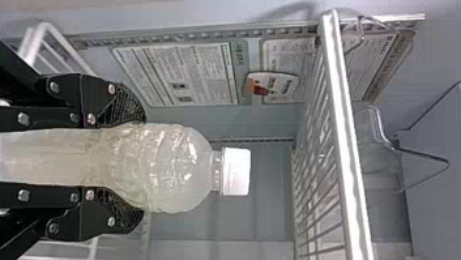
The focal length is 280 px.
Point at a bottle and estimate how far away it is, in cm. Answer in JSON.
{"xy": [153, 161], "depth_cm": 16.4}
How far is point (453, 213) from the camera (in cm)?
37.8
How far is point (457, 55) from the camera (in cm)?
32.8
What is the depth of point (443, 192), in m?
0.40
